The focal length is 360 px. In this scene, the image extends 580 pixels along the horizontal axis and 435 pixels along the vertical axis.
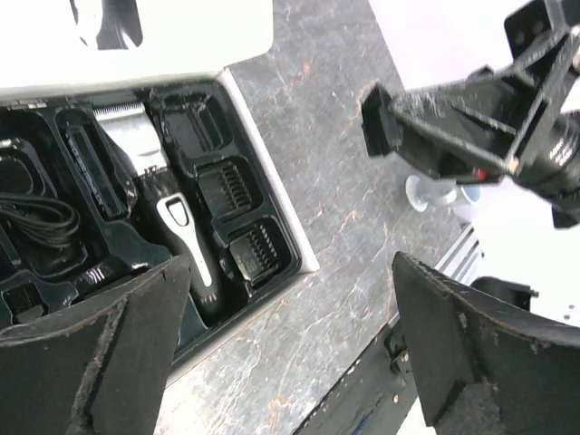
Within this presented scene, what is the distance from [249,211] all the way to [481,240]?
2.025ft

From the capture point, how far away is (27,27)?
20.5cm

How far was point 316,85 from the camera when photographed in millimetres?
503

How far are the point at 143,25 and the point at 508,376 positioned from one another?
11.63 inches

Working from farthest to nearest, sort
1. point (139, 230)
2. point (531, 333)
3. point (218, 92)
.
point (218, 92) → point (139, 230) → point (531, 333)

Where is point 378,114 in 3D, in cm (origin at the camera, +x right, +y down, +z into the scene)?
(5.4, -6.8, 22.9)

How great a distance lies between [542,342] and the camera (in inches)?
2.39

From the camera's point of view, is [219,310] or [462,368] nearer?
[462,368]

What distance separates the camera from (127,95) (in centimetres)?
26.9

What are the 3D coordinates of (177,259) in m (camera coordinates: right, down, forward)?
(-0.045, 0.016, 0.136)

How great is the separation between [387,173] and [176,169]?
15.01 inches

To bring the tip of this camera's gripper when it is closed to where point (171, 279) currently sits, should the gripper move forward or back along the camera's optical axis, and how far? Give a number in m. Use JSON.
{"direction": "back", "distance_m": 0.022}

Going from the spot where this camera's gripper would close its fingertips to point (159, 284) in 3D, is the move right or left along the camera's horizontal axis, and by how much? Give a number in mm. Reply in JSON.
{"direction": "left", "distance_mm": 43}

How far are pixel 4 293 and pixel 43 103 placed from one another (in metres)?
0.12

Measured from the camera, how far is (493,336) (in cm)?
7.4

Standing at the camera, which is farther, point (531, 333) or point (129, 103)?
point (129, 103)

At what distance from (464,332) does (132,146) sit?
253 millimetres

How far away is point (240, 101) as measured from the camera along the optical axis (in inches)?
12.69

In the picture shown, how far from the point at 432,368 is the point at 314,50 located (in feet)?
1.66

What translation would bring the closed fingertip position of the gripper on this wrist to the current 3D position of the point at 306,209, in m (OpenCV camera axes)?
(0.016, -0.030, 0.285)

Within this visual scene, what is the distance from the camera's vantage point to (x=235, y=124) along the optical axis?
320 mm

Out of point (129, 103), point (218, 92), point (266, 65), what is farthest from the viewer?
point (266, 65)

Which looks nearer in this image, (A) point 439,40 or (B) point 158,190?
(B) point 158,190

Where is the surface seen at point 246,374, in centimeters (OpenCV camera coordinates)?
(-4.6, 14.6, 33.2)

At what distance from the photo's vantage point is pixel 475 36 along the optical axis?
0.61 metres

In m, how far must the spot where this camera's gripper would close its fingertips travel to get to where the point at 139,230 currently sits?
0.15

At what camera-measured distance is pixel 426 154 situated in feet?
0.93
